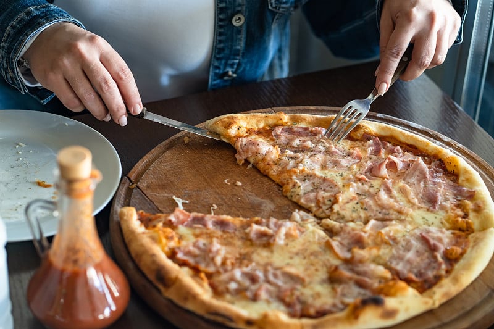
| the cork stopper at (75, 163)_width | 0.027 m |
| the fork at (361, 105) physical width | 0.022 m |
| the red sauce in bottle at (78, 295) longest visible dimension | 0.084 m |
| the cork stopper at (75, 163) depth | 0.640 m |
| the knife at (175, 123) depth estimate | 0.953 m |
